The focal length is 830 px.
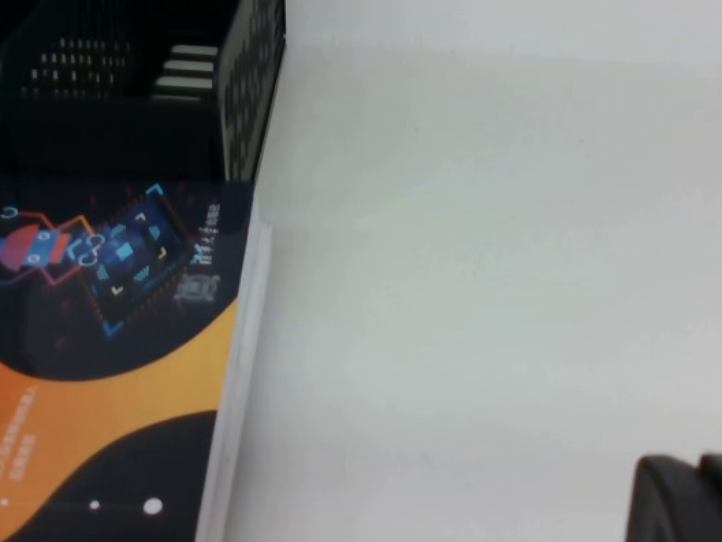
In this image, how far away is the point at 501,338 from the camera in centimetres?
36.4

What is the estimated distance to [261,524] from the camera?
28.5cm

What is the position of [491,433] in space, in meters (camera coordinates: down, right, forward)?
(0.063, 0.051, 0.322)

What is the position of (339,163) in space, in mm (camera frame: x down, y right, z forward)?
(-60, -12, 466)

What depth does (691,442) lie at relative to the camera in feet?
1.070

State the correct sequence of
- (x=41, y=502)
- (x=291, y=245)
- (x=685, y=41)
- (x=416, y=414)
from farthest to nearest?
1. (x=685, y=41)
2. (x=291, y=245)
3. (x=416, y=414)
4. (x=41, y=502)

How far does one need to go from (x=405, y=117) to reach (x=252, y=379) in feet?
0.770

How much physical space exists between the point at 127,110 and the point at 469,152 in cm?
22.2

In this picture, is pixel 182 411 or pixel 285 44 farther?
pixel 285 44

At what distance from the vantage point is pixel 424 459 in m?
0.310

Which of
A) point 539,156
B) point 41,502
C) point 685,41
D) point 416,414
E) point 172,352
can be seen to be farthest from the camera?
point 685,41

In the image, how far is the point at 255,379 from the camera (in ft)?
1.101

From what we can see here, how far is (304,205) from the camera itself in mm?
431

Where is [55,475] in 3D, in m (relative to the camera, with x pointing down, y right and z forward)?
(0.058, -0.086, 0.234)

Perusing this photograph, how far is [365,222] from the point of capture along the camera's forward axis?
0.424 m

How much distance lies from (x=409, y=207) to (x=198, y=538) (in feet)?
0.810

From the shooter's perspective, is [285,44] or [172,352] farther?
[285,44]

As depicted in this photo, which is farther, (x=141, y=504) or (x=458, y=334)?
(x=458, y=334)

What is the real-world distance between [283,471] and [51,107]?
16.4cm

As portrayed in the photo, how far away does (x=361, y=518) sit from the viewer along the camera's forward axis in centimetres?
29.0

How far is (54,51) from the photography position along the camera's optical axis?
38.3 centimetres

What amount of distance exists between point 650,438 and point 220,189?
0.652ft

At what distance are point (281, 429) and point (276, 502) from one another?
0.033 meters
